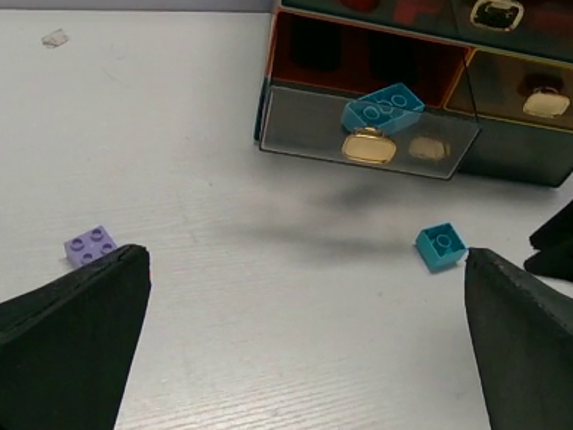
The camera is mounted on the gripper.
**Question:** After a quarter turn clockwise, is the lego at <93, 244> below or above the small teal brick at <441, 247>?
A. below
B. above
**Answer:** B

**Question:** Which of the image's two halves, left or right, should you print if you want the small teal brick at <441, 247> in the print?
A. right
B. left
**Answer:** A

